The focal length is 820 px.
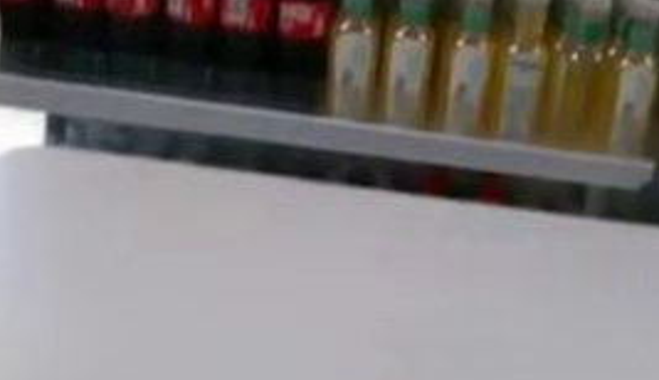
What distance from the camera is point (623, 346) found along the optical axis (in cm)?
40.5

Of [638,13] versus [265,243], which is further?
[638,13]

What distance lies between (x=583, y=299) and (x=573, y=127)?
0.641 m

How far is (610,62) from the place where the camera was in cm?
102.9

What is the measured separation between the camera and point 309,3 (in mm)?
1023

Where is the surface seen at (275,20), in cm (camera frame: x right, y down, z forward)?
(-6.6, -21.0, 104.2)

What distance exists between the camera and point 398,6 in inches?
41.13

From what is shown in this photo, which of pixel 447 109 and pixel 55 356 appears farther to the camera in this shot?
pixel 447 109

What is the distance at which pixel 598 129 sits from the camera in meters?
1.047

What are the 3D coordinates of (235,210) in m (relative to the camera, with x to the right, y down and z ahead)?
(-0.059, 0.014, 0.523)

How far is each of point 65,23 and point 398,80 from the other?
1.394 ft

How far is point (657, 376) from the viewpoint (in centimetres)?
37.9

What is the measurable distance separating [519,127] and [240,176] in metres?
0.560

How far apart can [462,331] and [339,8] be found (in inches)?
27.97

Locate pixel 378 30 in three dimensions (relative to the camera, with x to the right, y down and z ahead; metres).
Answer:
(0.065, -0.200, 1.047)

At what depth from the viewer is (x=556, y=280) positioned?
0.473m

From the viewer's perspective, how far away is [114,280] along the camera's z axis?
414mm

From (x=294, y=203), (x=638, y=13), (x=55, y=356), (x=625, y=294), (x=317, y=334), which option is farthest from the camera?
(x=638, y=13)

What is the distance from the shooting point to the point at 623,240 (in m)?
0.547

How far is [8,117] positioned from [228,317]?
1.488 meters

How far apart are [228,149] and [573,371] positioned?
97.0cm

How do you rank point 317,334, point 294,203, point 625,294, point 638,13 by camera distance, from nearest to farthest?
point 317,334
point 625,294
point 294,203
point 638,13

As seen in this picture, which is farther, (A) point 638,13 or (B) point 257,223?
(A) point 638,13
